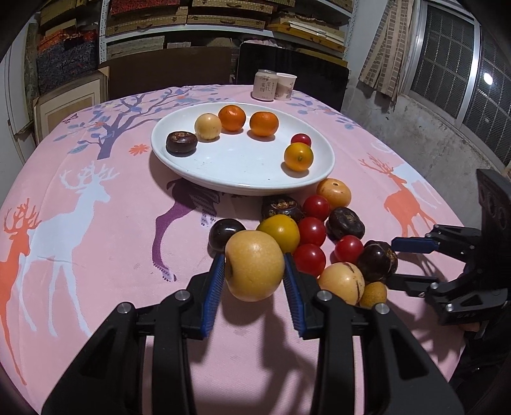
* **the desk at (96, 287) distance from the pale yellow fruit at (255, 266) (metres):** 0.135
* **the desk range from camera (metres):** 0.114
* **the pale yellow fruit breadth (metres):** 0.034
